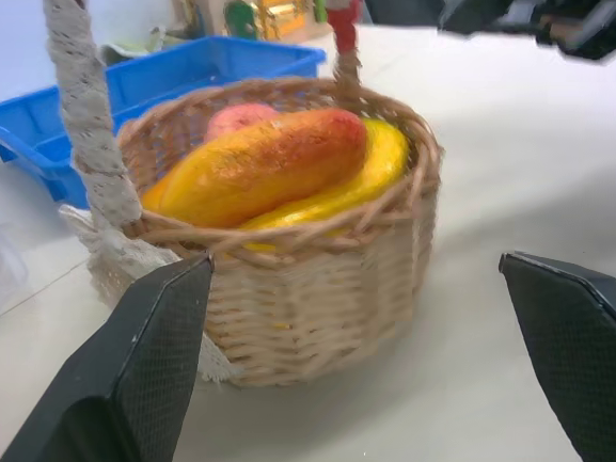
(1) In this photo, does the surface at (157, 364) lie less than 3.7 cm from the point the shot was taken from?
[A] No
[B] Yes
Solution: [A]
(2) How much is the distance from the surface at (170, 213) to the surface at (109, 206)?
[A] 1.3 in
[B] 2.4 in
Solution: [A]
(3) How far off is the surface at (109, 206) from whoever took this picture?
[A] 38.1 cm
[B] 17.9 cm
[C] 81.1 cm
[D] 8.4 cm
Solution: [B]
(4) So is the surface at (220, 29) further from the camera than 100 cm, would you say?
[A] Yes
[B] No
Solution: [B]
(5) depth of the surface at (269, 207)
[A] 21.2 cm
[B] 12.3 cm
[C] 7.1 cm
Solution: [A]
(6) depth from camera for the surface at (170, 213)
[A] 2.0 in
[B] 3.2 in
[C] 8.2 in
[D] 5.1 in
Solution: [C]
